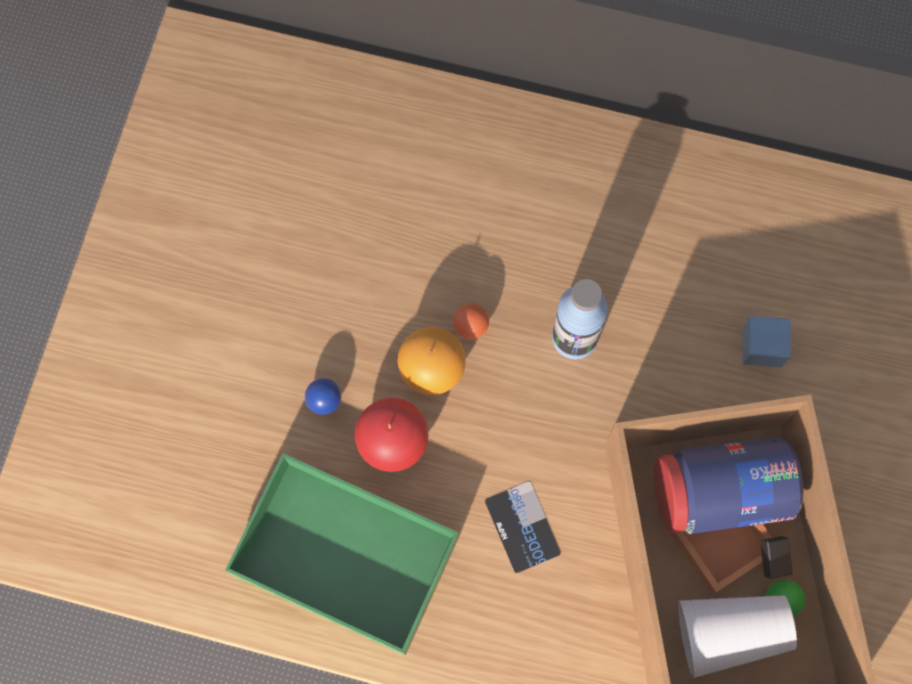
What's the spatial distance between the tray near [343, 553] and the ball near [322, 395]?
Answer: 0.17 metres
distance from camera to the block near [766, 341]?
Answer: 1.49 metres
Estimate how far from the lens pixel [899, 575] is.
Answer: 1.46 metres
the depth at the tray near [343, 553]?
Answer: 1.47 metres
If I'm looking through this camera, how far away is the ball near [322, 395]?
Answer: 1.48 metres
